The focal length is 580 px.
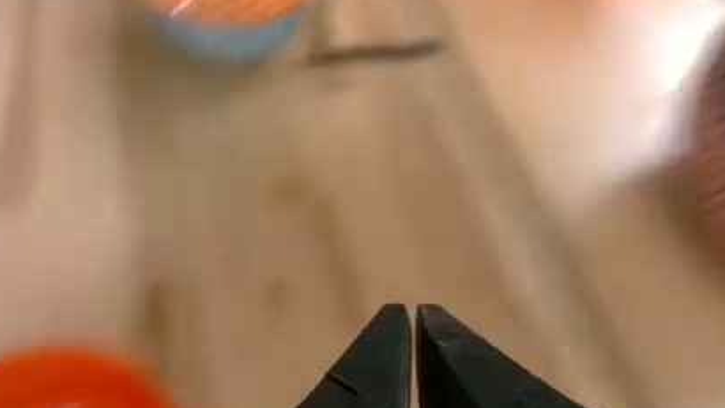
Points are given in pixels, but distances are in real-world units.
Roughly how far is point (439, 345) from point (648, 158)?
0.580ft

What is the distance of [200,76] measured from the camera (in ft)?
1.41

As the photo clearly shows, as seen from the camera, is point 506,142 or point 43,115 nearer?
point 506,142

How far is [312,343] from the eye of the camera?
31.3 cm

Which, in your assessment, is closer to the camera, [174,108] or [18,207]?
[18,207]

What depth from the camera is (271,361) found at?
11.92 inches

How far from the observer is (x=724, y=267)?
7.74 inches

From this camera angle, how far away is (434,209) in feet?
1.26

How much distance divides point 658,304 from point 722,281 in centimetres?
2.9

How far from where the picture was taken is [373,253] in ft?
1.17

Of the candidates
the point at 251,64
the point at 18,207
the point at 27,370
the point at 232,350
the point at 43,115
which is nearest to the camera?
the point at 27,370

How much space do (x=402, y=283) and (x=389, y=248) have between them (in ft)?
0.09

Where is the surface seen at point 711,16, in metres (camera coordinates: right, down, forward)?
(0.182, -0.097, 0.303)

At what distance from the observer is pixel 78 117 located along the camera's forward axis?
1.275 feet

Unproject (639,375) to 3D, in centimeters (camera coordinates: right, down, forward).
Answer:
(8.2, 5.1, 16.6)

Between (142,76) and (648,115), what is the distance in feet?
1.10

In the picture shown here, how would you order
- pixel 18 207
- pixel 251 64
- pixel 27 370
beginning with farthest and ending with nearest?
1. pixel 251 64
2. pixel 18 207
3. pixel 27 370

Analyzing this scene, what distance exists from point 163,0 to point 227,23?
53 mm

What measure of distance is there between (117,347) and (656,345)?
25.1 centimetres

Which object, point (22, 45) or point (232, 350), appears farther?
point (22, 45)

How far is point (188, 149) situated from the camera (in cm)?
38.6

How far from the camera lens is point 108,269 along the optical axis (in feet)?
1.06

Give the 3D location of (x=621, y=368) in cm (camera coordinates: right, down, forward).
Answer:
(7.7, 4.9, 16.7)
